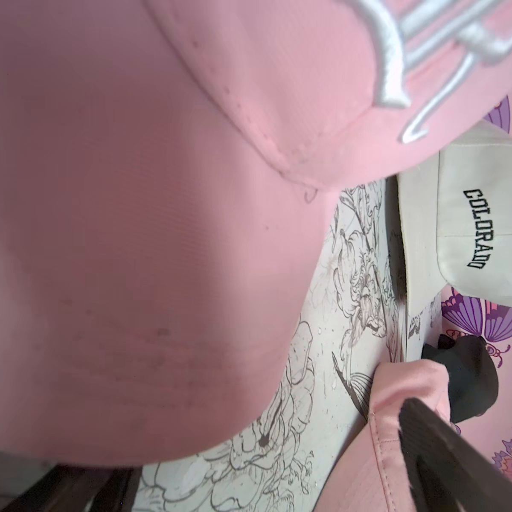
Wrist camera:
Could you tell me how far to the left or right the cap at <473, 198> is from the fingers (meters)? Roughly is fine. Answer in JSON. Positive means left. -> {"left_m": -0.19}
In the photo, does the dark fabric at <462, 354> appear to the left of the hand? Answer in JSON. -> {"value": false}
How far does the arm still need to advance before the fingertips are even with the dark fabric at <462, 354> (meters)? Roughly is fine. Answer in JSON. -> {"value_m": 0.24}
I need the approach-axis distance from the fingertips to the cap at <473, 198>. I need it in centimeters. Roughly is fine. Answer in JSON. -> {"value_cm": 21}
